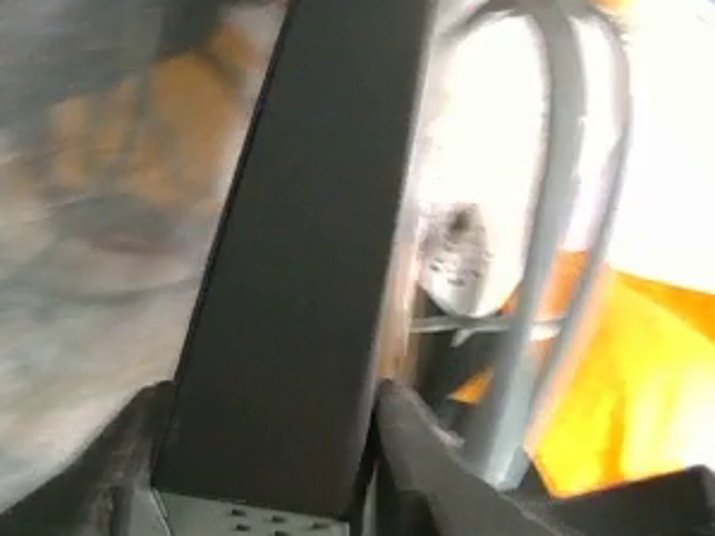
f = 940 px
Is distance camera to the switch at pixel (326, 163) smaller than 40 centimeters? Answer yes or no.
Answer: Yes.
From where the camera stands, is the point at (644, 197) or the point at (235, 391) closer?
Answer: point at (235, 391)
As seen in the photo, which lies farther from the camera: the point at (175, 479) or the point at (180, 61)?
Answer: point at (180, 61)
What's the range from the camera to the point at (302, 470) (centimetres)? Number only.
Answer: 11.8
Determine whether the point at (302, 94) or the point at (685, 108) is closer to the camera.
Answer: point at (302, 94)
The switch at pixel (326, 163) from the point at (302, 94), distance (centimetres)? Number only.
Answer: 1.5
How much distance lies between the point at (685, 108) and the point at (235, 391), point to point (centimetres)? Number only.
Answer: 89.8
